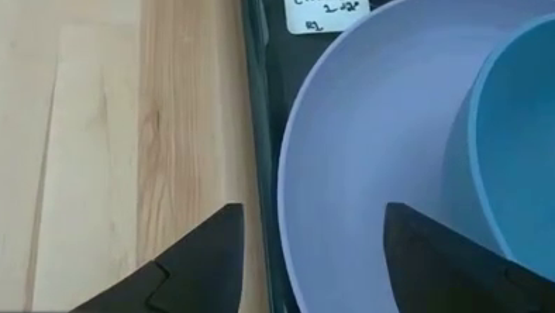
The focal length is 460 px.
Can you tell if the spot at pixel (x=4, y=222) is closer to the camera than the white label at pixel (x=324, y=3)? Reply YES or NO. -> YES
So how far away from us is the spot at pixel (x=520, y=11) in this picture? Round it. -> The spot at pixel (x=520, y=11) appears at a camera distance of 25 centimeters.
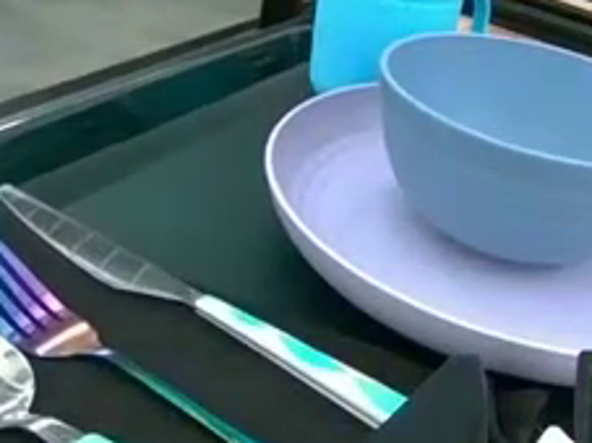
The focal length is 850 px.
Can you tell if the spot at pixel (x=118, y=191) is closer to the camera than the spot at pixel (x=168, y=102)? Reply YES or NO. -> YES
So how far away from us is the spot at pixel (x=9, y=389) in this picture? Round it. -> The spot at pixel (x=9, y=389) appears at a camera distance of 29 centimeters.
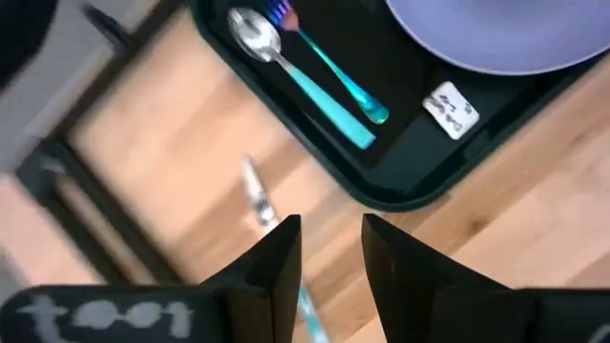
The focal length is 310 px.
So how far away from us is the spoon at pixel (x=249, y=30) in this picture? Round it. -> The spoon at pixel (x=249, y=30) appears at a camera distance of 34 centimeters.
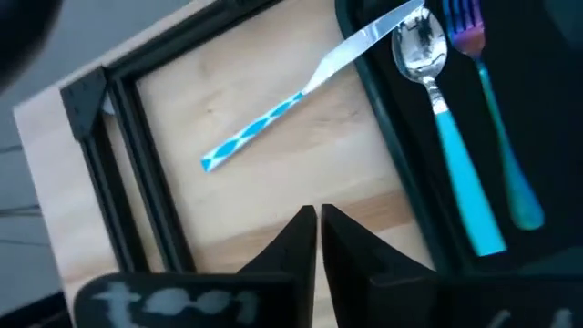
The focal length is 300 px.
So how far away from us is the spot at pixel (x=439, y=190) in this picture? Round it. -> The spot at pixel (x=439, y=190) appears at a camera distance of 24 centimeters.
